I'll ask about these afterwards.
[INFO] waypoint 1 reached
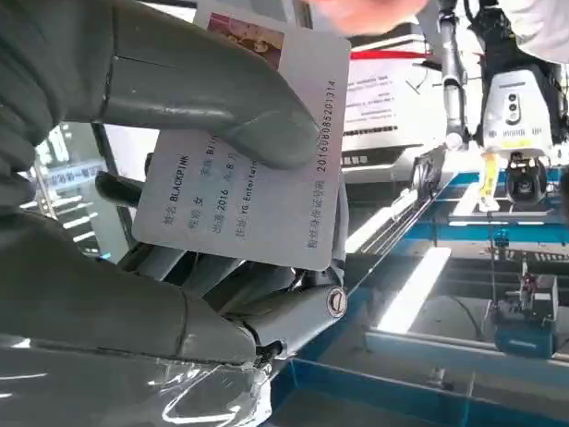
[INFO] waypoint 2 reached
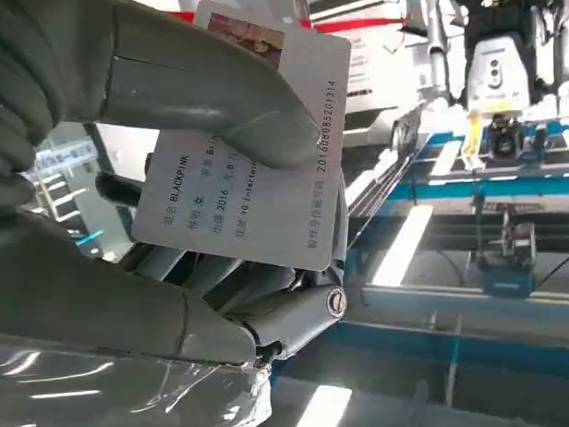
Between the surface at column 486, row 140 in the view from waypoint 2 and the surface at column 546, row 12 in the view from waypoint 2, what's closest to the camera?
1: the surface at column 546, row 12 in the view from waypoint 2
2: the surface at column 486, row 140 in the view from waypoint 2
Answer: 1
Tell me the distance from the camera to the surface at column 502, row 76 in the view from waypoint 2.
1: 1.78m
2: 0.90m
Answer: 1
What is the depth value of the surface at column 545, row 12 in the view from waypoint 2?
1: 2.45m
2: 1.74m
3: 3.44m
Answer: 2
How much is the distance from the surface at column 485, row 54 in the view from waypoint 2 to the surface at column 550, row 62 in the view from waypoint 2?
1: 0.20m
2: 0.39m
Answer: 2
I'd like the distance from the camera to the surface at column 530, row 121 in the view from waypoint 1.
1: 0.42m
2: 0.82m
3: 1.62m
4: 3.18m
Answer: 3
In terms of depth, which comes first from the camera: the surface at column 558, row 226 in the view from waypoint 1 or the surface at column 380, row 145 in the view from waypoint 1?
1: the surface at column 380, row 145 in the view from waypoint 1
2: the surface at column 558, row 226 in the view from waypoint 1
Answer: 2
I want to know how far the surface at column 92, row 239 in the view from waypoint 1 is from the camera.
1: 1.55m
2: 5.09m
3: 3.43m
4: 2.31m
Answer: 3
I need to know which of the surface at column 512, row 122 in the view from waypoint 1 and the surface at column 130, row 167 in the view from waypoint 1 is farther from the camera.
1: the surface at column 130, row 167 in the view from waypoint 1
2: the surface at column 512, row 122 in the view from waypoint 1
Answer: 1
